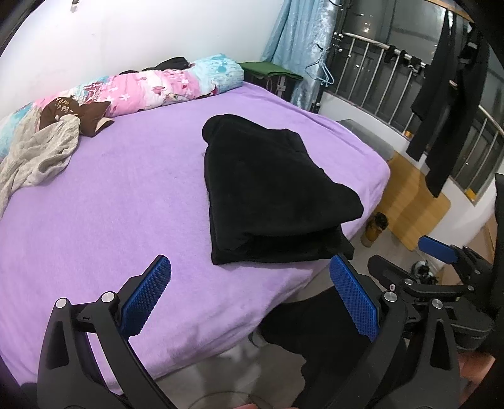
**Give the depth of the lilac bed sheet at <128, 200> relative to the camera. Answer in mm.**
425 millimeters, roughly.

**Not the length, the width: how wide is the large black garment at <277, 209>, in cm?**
Around 26.2 centimeters, I'd say.

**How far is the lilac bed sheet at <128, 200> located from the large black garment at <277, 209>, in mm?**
368 millimeters or so.

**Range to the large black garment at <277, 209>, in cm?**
Approximately 32.5 centimeters.

